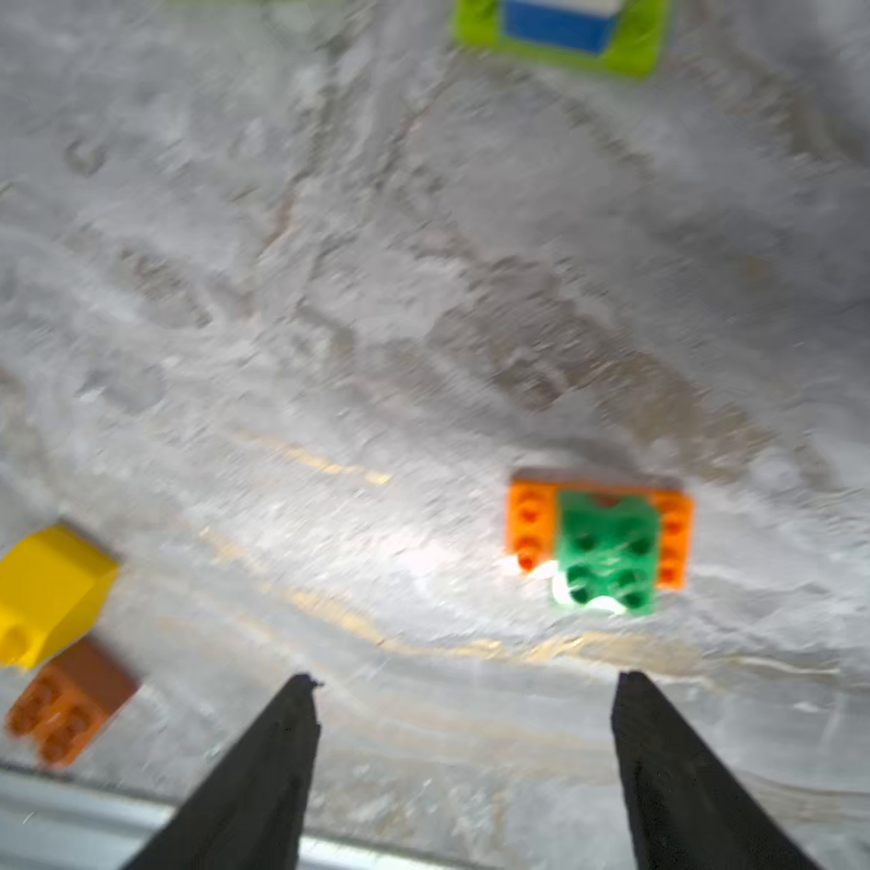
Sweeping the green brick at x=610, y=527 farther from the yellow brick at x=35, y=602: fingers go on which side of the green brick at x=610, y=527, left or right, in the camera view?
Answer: Left
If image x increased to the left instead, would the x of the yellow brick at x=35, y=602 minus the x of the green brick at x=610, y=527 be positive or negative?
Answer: Positive
